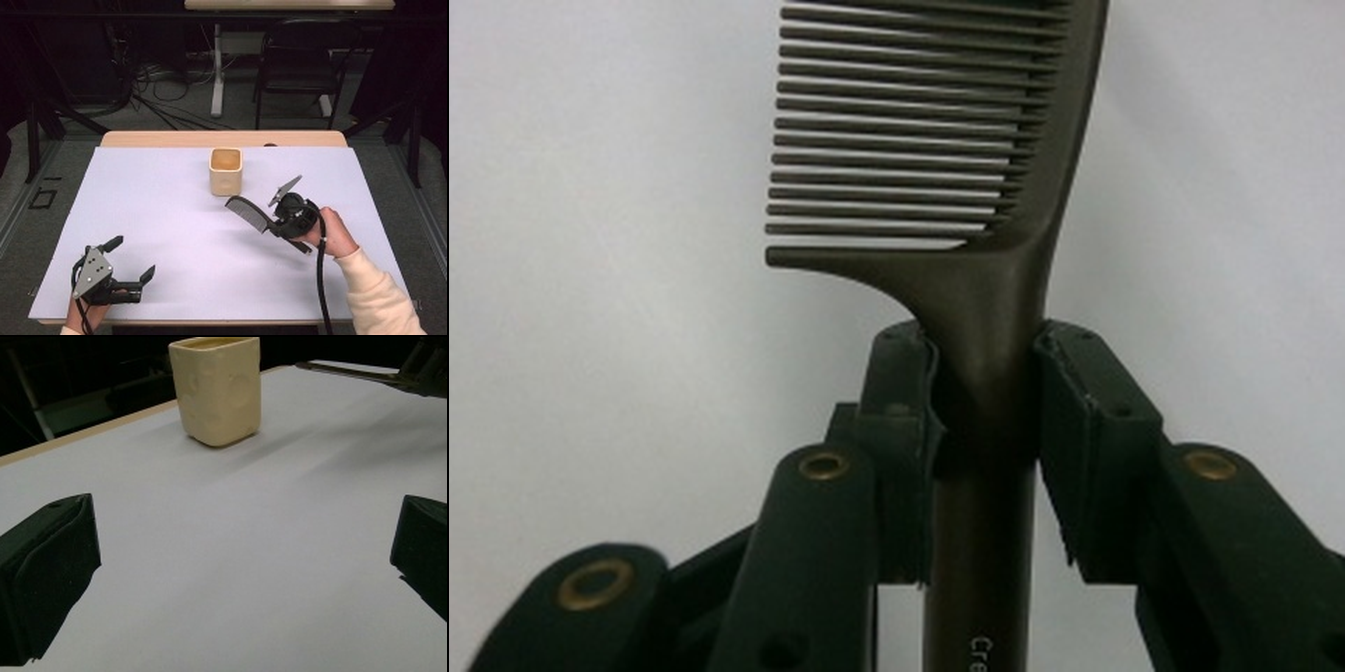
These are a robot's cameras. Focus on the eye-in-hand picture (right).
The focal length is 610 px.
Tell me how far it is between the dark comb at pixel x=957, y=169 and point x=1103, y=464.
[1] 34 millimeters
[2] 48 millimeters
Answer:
[2] 48 millimeters
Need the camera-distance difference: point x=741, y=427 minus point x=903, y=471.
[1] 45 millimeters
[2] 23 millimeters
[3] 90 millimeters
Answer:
[3] 90 millimeters
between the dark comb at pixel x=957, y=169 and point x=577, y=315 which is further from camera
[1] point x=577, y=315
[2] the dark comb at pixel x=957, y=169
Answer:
[1] point x=577, y=315
